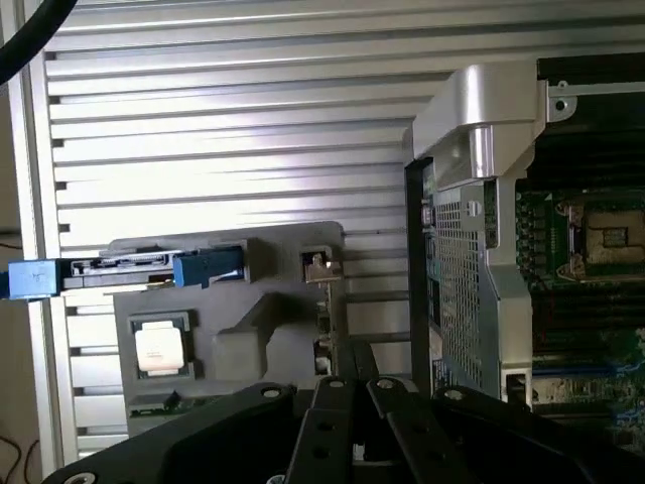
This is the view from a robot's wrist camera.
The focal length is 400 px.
Let me know the depth of the computer case at pixel 474,111. (in centimeters) Just the number. 19.7
The spot at pixel 368,36 or the gpu at pixel 324,318, farther from camera? spot at pixel 368,36
Is distance camera to the spot at pixel 35,360 smaller than 20 cm? Reply YES or NO. NO
